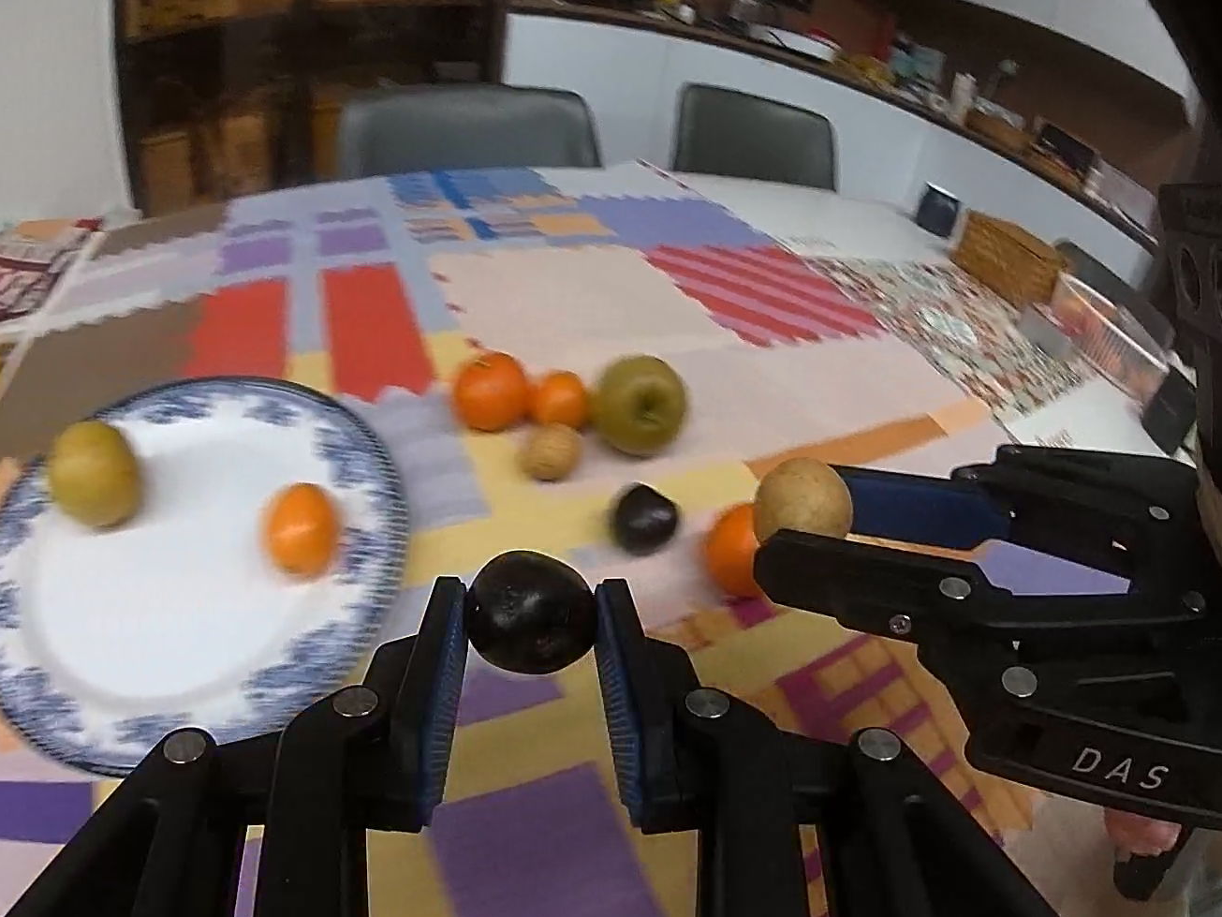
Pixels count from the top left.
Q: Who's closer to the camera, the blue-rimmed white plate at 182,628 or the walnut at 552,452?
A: The blue-rimmed white plate
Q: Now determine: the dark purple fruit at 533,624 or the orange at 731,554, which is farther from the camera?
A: The orange
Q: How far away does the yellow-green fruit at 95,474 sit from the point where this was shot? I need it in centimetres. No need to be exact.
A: ~19 centimetres
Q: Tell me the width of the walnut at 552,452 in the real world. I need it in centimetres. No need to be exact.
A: ~3 centimetres
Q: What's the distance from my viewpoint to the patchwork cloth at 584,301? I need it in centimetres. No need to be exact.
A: ~41 centimetres
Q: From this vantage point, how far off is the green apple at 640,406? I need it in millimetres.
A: ~266 millimetres
